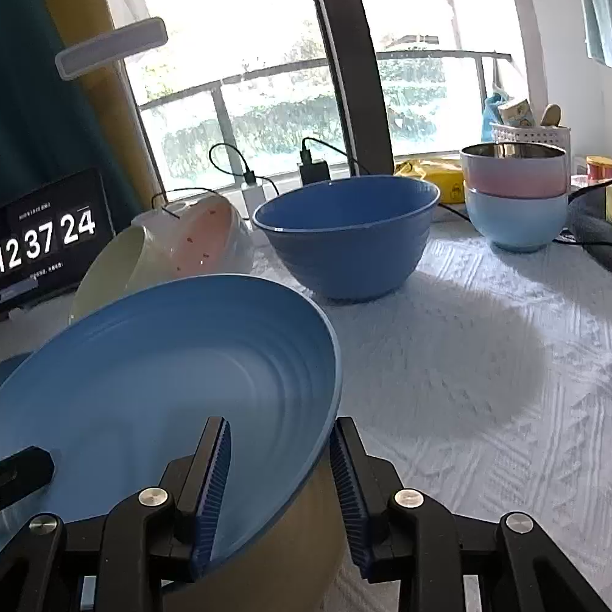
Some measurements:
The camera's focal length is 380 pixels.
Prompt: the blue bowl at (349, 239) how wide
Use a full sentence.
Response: The blue bowl at (349, 239) is roughly 12.1 cm across.

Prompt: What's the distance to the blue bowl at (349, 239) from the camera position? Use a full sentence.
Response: The range from the camera to the blue bowl at (349, 239) is 24.7 cm.

